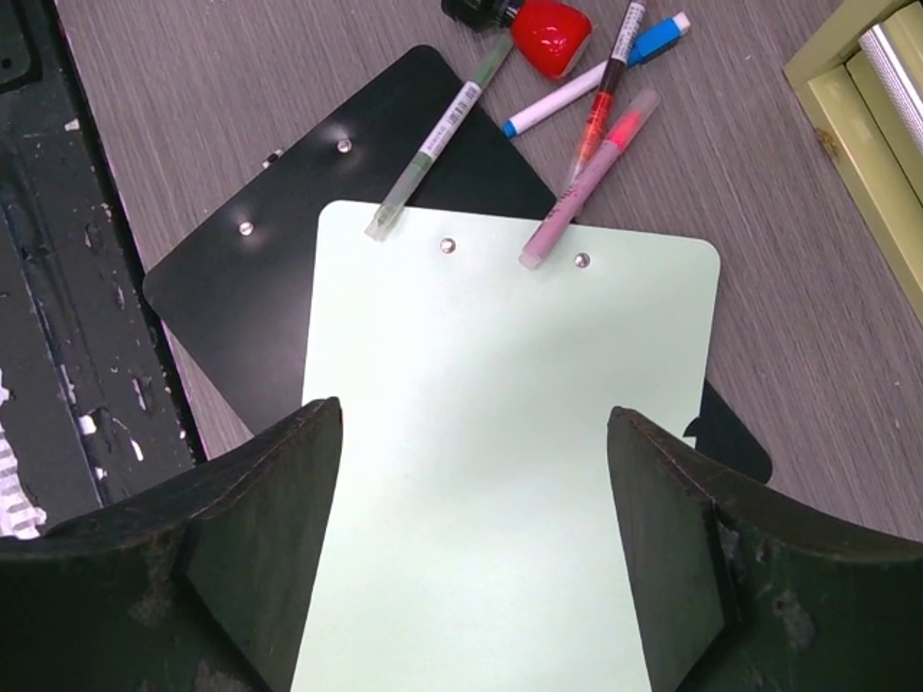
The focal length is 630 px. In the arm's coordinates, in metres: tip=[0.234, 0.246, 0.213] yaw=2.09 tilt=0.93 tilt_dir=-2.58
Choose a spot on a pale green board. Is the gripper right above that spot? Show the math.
Pale green board: at (480, 353)
Where the gripper would land: (496, 394)
Error right in the picture ≈ -0.008 m
Error up in the picture ≈ 0.022 m
Picture right, in the arm's axes = (cos(yaw), sin(yaw)) = (cos(2.09), sin(2.09)) = (-0.496, 0.868)
Picture up, in the arm's axes = (-sin(yaw), cos(yaw)) = (-0.868, -0.496)
Move = error right * picture right + error up * picture up = -0.008 * (-0.496, 0.868) + 0.022 * (-0.868, -0.496) = (-0.015, -0.018) m
Target = tip + move = (0.234, 0.246) + (-0.015, -0.018) = (0.219, 0.228) m
Distance to move = sqrt((-0.015)^2 + (-0.018)^2) = 0.023 m
Lined up (within 0.02 m)? 0.023 >= 0.02, so no
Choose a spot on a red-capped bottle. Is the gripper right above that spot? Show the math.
Red-capped bottle: at (540, 32)
Where the gripper would land: (496, 394)
Error right in the picture ≈ 0.024 m
Error up in the picture ≈ 0.189 m
Picture right, in the arm's axes = (cos(yaw), sin(yaw)) = (cos(2.09), sin(2.09)) = (-0.496, 0.868)
Picture up, in the arm's axes = (-sin(yaw), cos(yaw)) = (-0.868, -0.496)
Move = error right * picture right + error up * picture up = 0.024 * (-0.496, 0.868) + 0.189 * (-0.868, -0.496) = (-0.176, -0.073) m
Target = tip + move = (0.234, 0.246) + (-0.176, -0.073) = (0.058, 0.173) m
Distance to move = sqrt((-0.176)^2 + (-0.073)^2) = 0.191 m
Lined up (within 0.02 m)? 0.191 >= 0.02, so no
